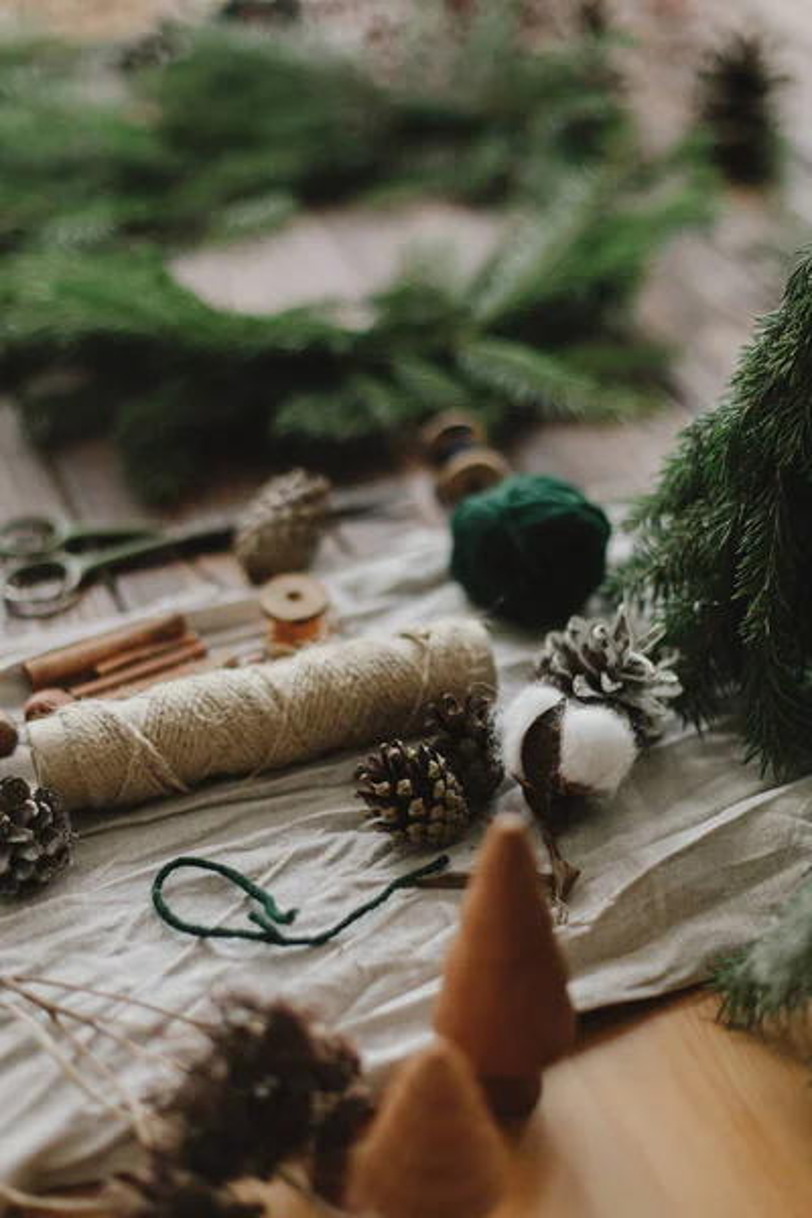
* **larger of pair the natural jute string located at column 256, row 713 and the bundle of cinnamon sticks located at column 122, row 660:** The natural jute string
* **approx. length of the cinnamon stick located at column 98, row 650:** 7.2 centimetres
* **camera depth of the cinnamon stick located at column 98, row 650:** 91.1 centimetres
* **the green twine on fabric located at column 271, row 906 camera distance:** 81.0 centimetres
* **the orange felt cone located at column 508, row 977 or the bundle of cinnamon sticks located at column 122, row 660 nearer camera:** The orange felt cone
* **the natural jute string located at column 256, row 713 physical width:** 4.1 centimetres
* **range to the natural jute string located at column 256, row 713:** 86.2 centimetres
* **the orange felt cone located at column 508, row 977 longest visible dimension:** 10.3 centimetres
